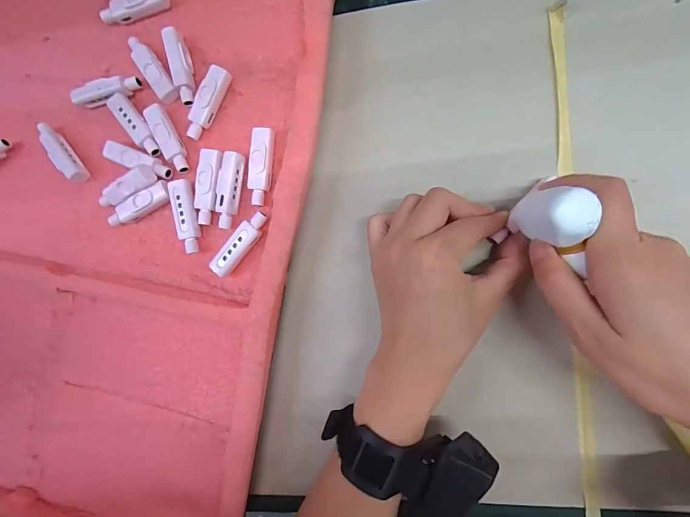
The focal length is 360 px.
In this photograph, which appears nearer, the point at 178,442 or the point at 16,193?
the point at 178,442

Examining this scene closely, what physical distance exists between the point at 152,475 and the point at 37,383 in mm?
128

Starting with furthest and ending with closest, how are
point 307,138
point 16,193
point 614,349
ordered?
point 16,193 > point 307,138 > point 614,349

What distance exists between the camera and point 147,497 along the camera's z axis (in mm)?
285

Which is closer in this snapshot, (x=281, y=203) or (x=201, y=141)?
(x=281, y=203)

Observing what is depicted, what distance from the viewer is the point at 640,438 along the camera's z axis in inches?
9.54

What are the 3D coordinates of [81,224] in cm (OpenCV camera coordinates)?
(-22.3, -2.9, 30.3)

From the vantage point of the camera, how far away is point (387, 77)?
27.7cm

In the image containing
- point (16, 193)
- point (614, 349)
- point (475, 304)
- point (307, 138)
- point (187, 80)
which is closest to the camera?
point (614, 349)

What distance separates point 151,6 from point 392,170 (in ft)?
0.757

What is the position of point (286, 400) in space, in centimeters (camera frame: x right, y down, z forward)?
(-4.6, 11.2, 28.2)

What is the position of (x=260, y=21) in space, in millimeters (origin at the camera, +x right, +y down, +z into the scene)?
(-65, -182, 275)

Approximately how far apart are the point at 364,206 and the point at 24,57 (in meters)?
0.329

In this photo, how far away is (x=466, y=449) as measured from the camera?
0.215m

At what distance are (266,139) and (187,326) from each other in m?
0.157

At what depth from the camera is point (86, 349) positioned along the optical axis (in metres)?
0.297

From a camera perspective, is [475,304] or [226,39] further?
[226,39]

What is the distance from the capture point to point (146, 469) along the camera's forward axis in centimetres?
28.5

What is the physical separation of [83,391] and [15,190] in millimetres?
186

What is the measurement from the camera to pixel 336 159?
278 millimetres

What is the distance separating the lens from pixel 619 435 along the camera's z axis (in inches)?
9.65

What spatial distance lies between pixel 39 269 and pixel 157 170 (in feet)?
0.426

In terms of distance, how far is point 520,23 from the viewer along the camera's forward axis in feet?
0.843
